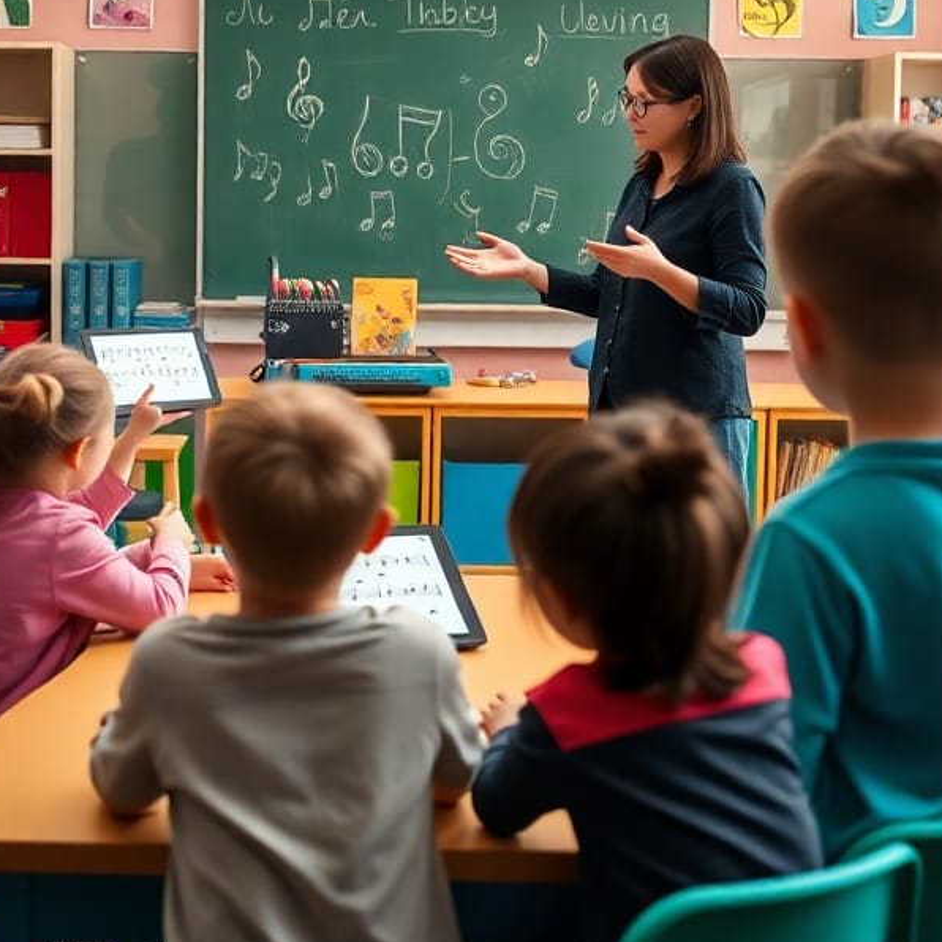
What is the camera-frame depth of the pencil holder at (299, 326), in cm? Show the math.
Opposite edges: (262, 329), (349, 329)
Actual span parallel to the image plane ≈ 22.2 cm
Apparent span = 349 - 262 = 87 px
Focal length ≈ 1540 px
Depth = focal length · actual span / apparent span = 1540 · 22.2 / 87 = 393.0 cm
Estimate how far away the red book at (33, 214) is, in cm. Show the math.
Opposite edges: (30, 171), (30, 258)
Actual span parallel to the image plane ≈ 28.3 cm
Apparent span = 258 - 171 = 87 px
Depth = focal length · actual span / apparent span = 1540 · 28.3 / 87 = 500.9 cm
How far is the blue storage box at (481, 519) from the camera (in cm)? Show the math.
Opposite edges: (481, 462), (481, 566)
Actual span parallel to the image plane ≈ 28.1 cm
Apparent span = 566 - 462 = 104 px
Depth = focal length · actual span / apparent span = 1540 · 28.1 / 104 = 416.1 cm
